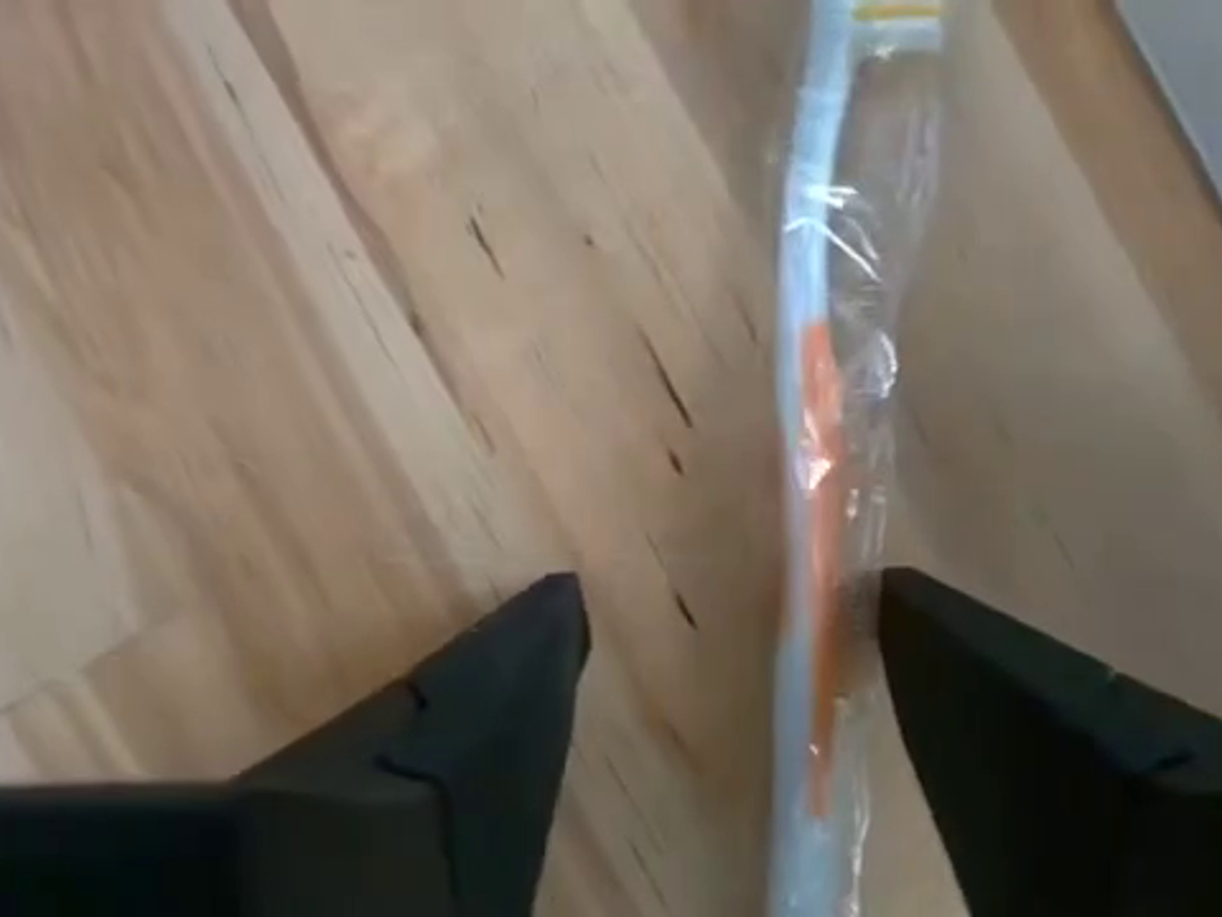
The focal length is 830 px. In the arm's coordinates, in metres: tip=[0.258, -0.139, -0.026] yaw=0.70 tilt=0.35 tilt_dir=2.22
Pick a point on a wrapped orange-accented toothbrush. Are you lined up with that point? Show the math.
Wrapped orange-accented toothbrush: pixel (821, 485)
Where the gripper would land: (742, 597)
Gap right in the image ≈ 0.007 m
Gap up in the image ≈ 0.016 m
Image right, in the arm's axes = (cos(yaw), sin(yaw)) = (cos(0.70), sin(0.70)) = (0.765, 0.644)
Image up, in the arm's axes = (-sin(yaw), cos(yaw)) = (-0.644, 0.765)
Move = gap right × image right + gap up × image up = 0.007 × (0.765, 0.644) + 0.016 × (-0.644, 0.765) = (-0.005, 0.017) m
New position = tip + move = (0.258, -0.139) + (-0.005, 0.017) = (0.253, -0.122) m
Distance to move = √((-0.005)² + 0.017²) = 0.018 m
Lined up (within 0.02 m)? 0.018 < 0.02, so yes
